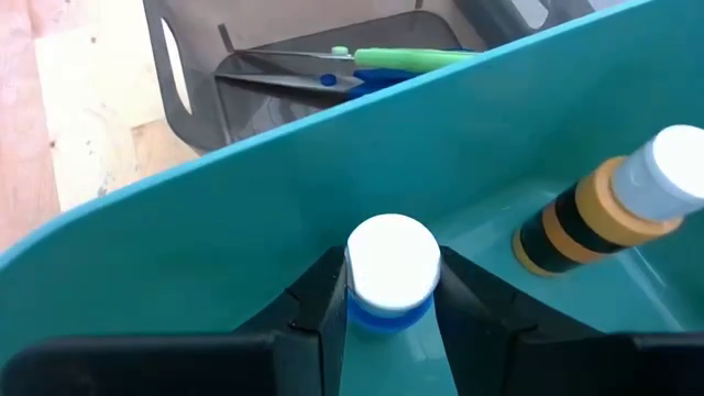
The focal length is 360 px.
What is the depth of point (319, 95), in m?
0.22
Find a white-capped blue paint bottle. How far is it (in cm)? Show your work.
Pixel: (391, 271)
Opposite edges: (347, 272), (440, 272)
Apparent span = 440 − 347 = 93 px
Actual span ≈ 2.4 cm
Distance = focal length × actual span ÷ apparent span = 360 × 2.4 ÷ 93 = 9.3 cm
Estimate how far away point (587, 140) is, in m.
0.17
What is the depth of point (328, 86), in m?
0.22
